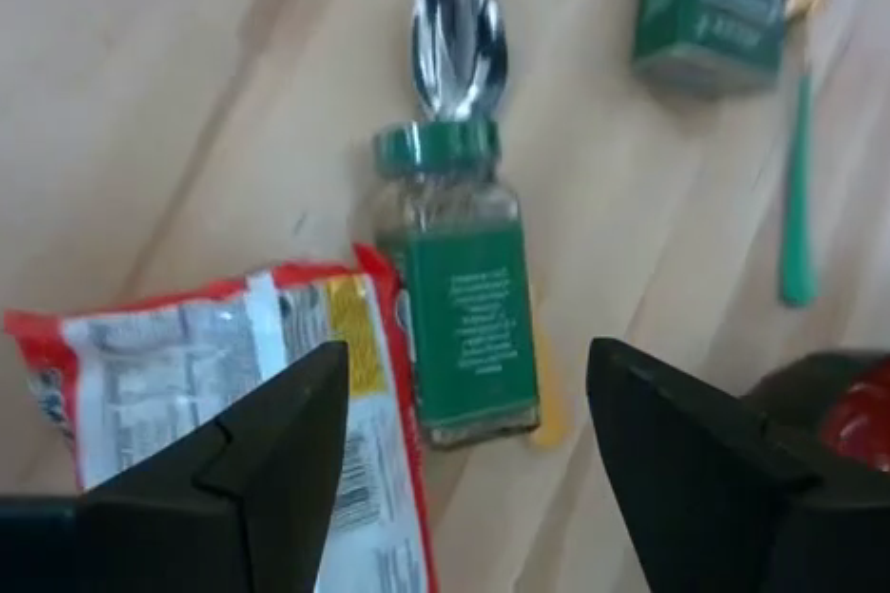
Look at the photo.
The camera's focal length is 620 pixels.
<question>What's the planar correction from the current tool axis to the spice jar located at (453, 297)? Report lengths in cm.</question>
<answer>0.1 centimeters right, 2.3 centimeters down</answer>
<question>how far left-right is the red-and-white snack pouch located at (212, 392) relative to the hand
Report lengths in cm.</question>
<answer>6.9 centimeters left</answer>
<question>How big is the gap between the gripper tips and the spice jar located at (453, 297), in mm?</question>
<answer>roughly 85 millimeters</answer>
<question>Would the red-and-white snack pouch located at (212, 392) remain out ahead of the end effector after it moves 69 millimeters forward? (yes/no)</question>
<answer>no</answer>
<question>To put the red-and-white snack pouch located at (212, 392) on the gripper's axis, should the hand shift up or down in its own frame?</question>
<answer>down</answer>
